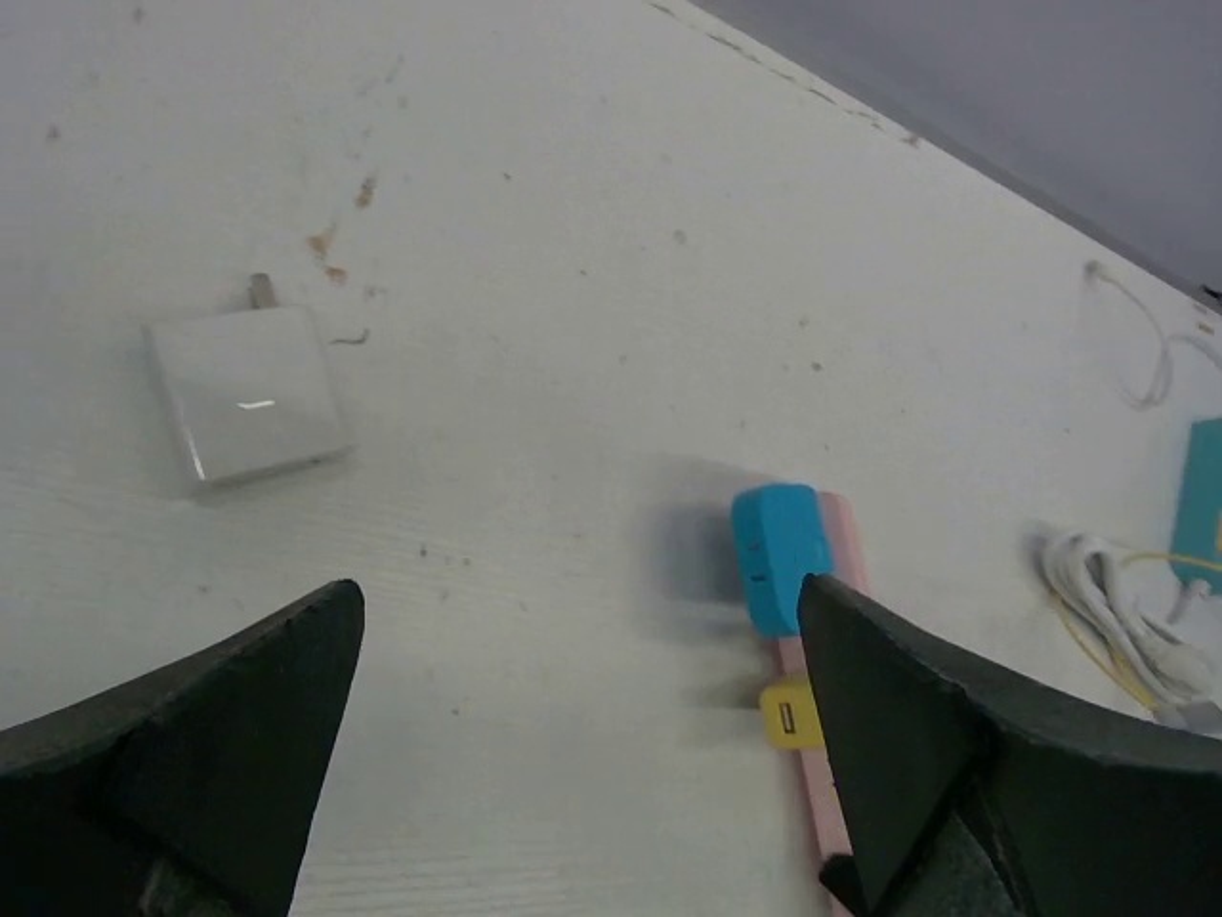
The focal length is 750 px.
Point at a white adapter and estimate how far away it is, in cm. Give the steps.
Pixel: (252, 402)
Endpoints: (225, 317), (272, 470)
Span in the image = √((272 - 225)² + (470 - 317)²) = 160 px
Actual span ≈ 5.8 cm
Depth = focal length · actual span / span in the image = 750 · 5.8 / 160 = 27.2 cm
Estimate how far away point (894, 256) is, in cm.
48.7
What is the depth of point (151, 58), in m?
0.284
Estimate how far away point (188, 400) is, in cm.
25.5
